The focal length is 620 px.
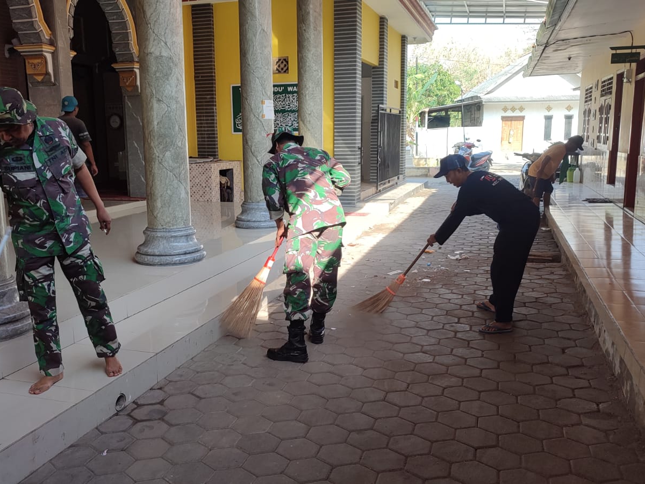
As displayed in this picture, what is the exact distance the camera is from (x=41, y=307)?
3.29 metres

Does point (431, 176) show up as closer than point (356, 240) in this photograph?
No

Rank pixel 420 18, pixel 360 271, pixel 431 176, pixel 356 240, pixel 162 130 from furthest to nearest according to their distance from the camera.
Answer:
pixel 431 176, pixel 420 18, pixel 356 240, pixel 360 271, pixel 162 130

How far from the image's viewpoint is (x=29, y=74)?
787 cm

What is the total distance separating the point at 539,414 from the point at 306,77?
22.8 ft

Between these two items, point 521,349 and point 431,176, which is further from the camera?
point 431,176

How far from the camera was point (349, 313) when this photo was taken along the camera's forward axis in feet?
18.4

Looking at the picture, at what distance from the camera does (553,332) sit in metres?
5.06

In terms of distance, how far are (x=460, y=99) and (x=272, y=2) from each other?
1881 cm

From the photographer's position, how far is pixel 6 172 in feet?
10.3

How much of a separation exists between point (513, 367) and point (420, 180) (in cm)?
1632

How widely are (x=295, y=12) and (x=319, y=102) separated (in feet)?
8.55

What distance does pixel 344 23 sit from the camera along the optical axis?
1119 centimetres

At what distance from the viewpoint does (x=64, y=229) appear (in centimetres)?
326

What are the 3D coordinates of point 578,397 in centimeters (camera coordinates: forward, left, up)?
(384, -156, -95)

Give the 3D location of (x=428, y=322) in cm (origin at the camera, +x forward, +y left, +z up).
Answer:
(532, -90, -69)

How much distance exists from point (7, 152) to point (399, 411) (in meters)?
2.59

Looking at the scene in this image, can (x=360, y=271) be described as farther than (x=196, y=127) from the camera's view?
No

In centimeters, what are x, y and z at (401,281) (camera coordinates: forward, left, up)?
(532, -68, -34)

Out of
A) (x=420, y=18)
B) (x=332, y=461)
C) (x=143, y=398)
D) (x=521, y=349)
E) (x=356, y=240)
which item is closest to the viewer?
(x=332, y=461)

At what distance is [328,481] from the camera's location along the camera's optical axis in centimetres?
291

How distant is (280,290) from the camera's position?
634cm

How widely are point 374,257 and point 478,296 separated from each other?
84.7 inches
